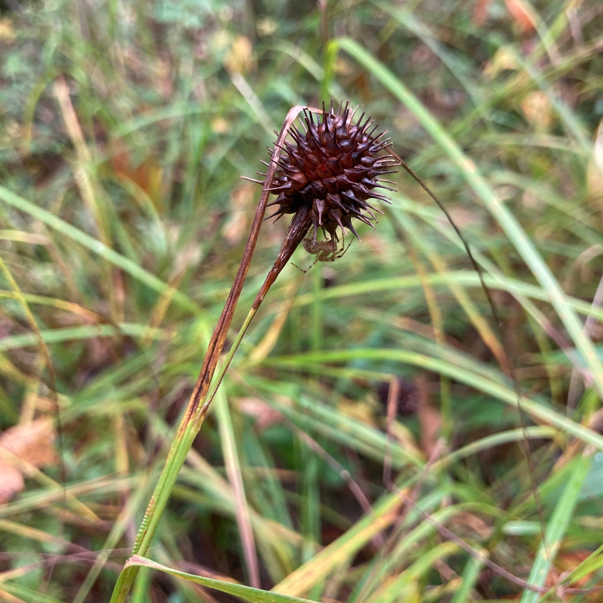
[request] Can you tell how far the spot at pixel (268, 325) is from the camera, in cm?
[reply] 22.3 cm
[request] What's the length of the vector from the brown dried leaf at (427, 418) to the carex squarrosa seed head at (333, 171), in cm?
[reply] 16.0 cm
[request] How far apart, point to point, are the dry brown grass blade at (240, 278) and the green grass blade at (237, 484), in cm?
[reply] 6.9 cm
[request] Depth estimate for the small spider at (322, 251), please. Report lengths in cm.
[reply] 11.1 cm
[request] Which is closer to where the photo was taken from, the brown dried leaf at (427, 418) or the carex squarrosa seed head at (333, 171)?
[reply] the carex squarrosa seed head
[request] More than 8 cm between the camera and the dry brown grass blade at (240, 278)? Return a boolean.
[reply] true
[request] what depth is the spot at pixel (16, 9) at
Report lengths in cm.
[reply] 32.1 cm
[request] what is distance between the spot at pixel (268, 325) and the small spider at (322, 251)
Report lengths in cm.
[reply] 11.4 cm
